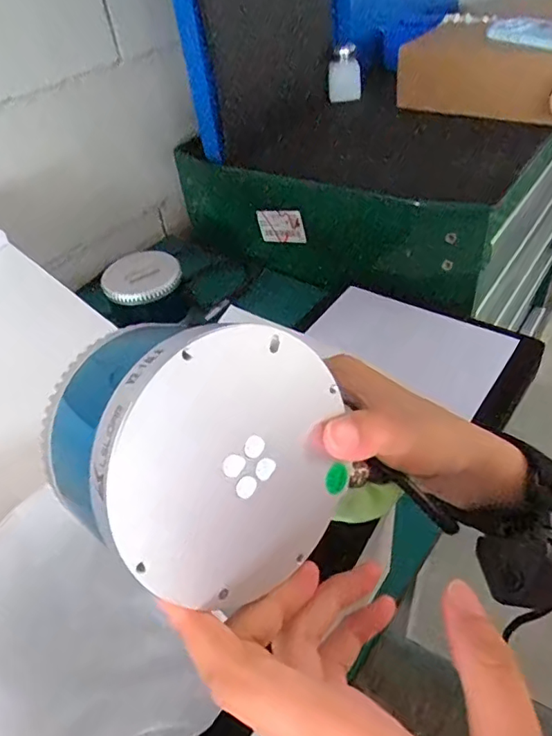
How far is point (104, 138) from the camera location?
2.429ft

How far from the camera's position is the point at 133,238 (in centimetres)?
81.9

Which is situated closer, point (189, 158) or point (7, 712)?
point (7, 712)

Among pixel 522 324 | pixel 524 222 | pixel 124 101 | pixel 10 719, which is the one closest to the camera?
pixel 10 719

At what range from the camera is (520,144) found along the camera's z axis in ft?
2.58

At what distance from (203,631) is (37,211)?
66.7 centimetres

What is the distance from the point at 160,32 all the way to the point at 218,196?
0.23 metres

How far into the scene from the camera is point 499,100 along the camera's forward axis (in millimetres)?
802

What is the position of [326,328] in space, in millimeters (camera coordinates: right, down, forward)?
(69, -54, 717)

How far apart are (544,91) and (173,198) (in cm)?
56.8

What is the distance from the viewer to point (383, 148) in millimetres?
968

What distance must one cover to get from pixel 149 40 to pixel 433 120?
0.44 m

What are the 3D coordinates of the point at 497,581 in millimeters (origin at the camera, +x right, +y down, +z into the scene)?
(108, 104, 254)

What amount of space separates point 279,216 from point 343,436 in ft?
1.81

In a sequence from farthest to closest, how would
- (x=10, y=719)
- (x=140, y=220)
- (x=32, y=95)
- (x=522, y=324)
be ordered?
(x=522, y=324) → (x=140, y=220) → (x=32, y=95) → (x=10, y=719)

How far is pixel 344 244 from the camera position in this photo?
0.68m

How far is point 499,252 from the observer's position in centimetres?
117.8

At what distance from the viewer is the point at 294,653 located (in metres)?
0.19

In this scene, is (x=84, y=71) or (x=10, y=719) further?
(x=84, y=71)

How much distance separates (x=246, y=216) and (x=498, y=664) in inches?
26.33

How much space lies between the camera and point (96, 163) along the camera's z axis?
2.439ft

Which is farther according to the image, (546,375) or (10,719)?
(546,375)

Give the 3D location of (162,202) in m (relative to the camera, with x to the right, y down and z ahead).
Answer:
(-0.184, -0.267, 0.844)
